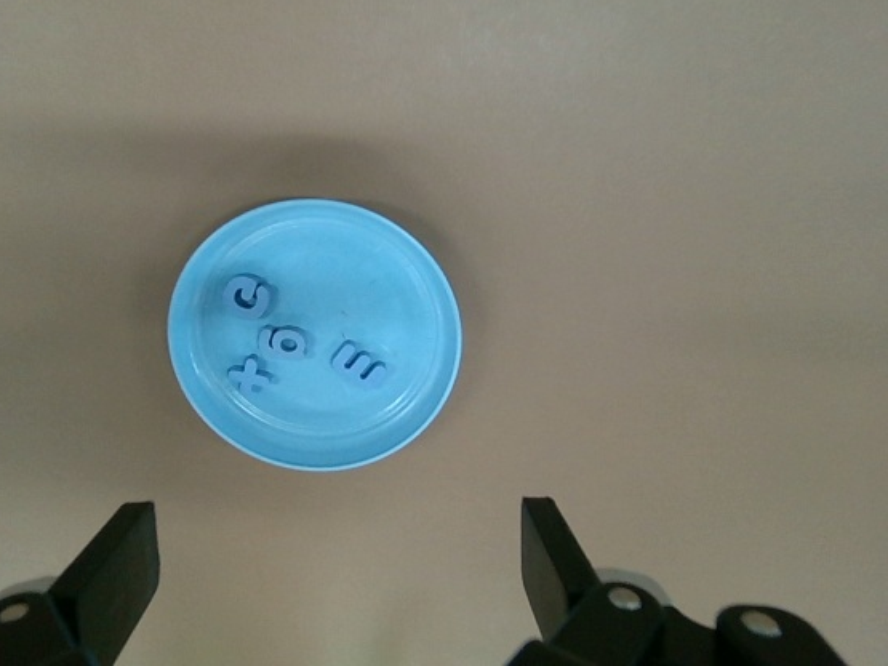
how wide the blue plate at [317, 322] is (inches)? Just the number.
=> 7.7
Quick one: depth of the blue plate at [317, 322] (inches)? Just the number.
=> 17.1
